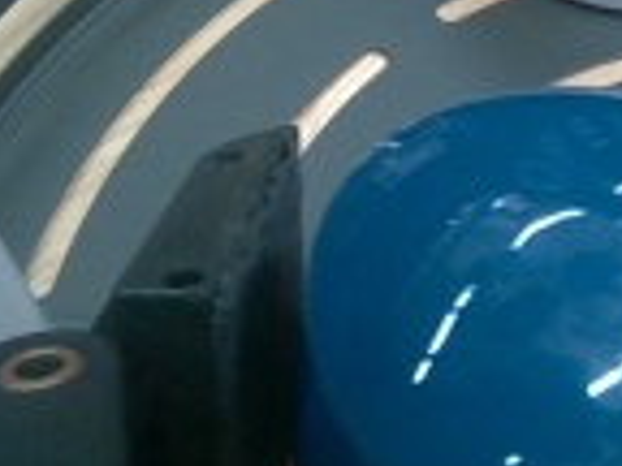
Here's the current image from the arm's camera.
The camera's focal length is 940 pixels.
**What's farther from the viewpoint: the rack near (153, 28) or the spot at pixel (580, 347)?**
The rack near (153, 28) is the more distant one.

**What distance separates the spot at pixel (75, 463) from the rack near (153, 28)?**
212mm or so.

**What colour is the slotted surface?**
The slotted surface is dark grey.

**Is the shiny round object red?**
No, it's blue.

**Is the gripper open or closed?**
Can't tell from this view.

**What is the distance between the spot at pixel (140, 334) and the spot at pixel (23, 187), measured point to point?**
About 171mm.

